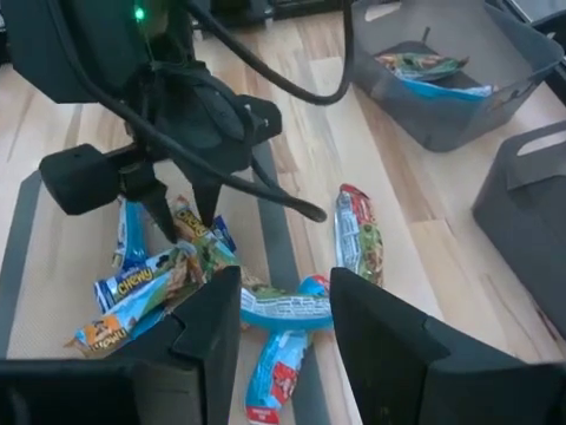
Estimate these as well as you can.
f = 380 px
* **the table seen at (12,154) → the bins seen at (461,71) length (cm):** 57
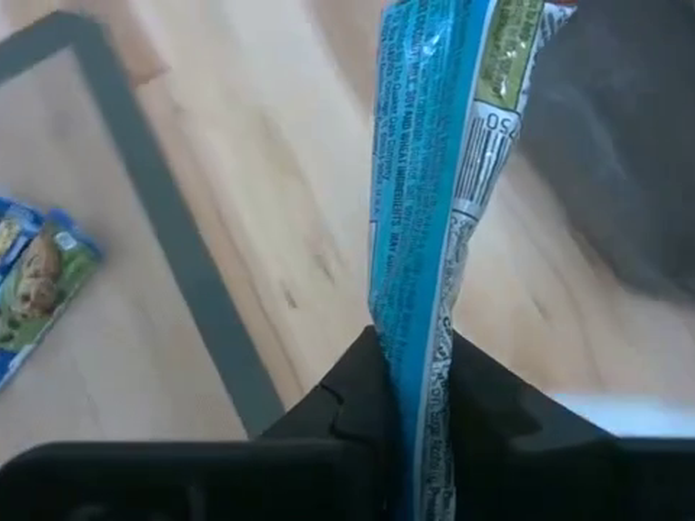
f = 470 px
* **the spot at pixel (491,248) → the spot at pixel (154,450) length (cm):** 25
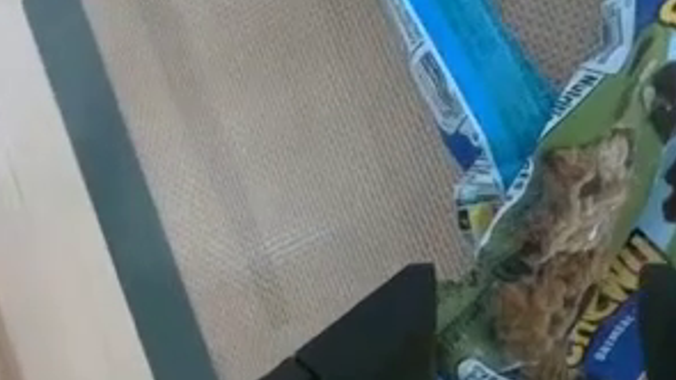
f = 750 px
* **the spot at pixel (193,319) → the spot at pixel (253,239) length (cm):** 3
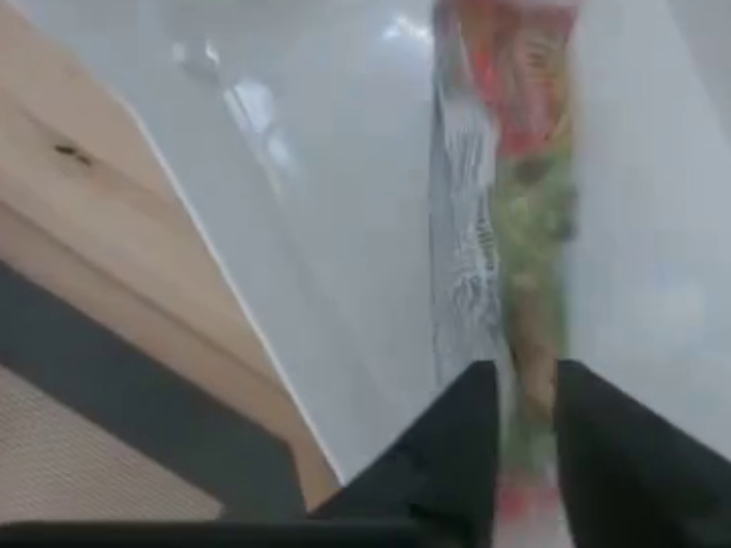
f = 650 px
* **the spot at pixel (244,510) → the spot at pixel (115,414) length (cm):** 5
